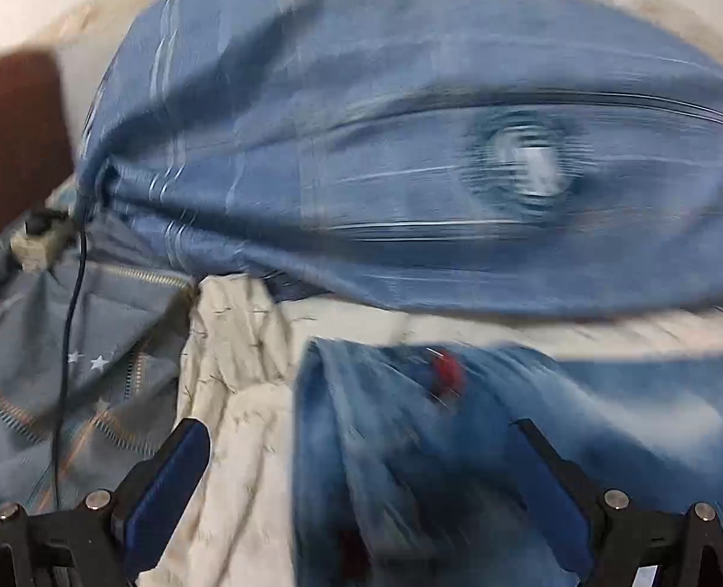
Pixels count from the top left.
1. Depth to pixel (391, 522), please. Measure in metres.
It's roughly 0.201 metres from the lens.
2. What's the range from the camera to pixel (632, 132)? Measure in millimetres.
330 millimetres, roughly.
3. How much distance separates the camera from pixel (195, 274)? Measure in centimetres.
Estimated at 34.9 centimetres.
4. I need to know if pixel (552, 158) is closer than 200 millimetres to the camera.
No
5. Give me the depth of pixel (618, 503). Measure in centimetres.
5.9 centimetres, roughly.
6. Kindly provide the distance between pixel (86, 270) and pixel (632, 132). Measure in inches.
Around 25.9 inches, point to point.
